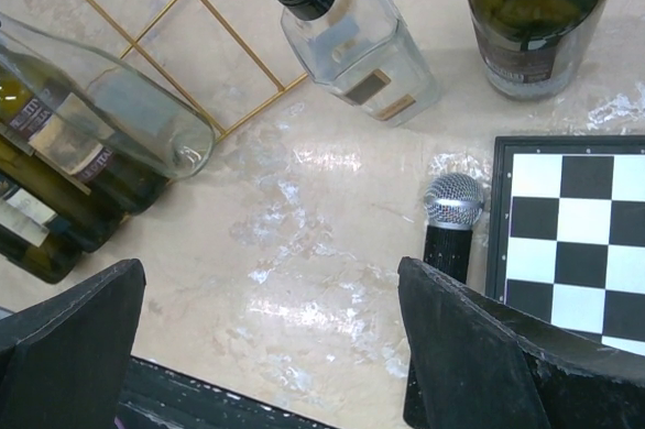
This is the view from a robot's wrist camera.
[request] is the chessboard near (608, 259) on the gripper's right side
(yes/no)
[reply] Yes.
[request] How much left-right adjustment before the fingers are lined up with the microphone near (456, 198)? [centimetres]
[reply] Measured left/right from the fingertips, the microphone near (456, 198) sits 15.7 centimetres to the right.
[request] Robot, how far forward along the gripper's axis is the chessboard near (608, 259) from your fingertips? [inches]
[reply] The gripper's remaining advance to be level with the chessboard near (608, 259) is 5.7 inches.
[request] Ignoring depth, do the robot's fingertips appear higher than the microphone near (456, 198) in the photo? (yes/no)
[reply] No.
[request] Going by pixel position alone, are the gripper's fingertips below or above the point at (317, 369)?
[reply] The gripper's fingertips appear above the point at (317, 369) in the 2D image.
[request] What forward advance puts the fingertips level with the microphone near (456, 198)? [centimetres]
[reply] Along where the gripper points, the separation between its tips and the microphone near (456, 198) is 19.9 centimetres.
